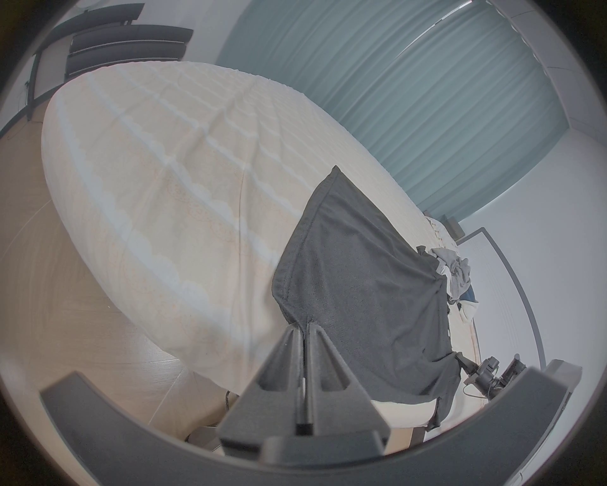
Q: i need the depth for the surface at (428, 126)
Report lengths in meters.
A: 1.026 meters
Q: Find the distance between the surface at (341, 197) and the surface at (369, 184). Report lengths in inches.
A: 11.8 inches
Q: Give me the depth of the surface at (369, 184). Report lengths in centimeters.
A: 51.0 centimeters
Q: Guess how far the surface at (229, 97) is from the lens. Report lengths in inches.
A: 10.9 inches
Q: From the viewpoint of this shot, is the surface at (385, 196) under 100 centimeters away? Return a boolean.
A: true
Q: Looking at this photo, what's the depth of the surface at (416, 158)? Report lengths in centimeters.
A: 124.4 centimeters
